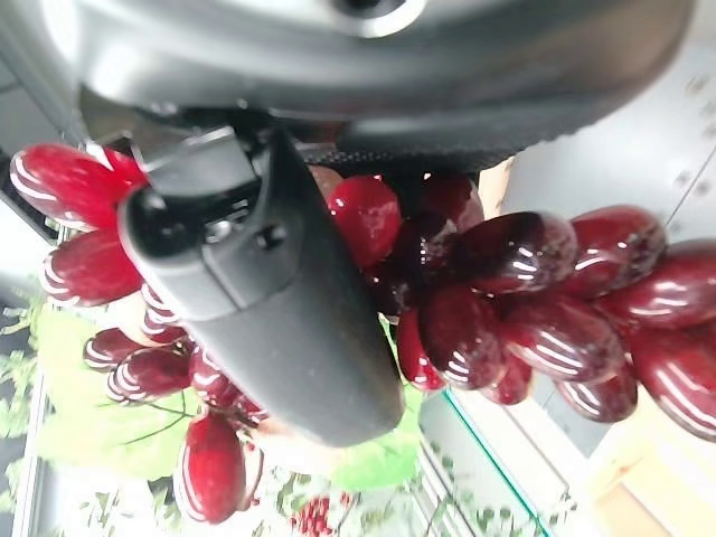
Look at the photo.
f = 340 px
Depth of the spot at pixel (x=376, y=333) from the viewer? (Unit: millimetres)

about 85 millimetres

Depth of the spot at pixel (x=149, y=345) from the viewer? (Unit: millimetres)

about 120 millimetres

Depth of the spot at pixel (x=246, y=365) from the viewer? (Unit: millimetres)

about 68 millimetres

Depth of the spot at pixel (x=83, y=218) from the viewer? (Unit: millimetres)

about 92 millimetres

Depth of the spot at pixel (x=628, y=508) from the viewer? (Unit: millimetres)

about 456 millimetres

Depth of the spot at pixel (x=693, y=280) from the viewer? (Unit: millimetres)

about 82 millimetres

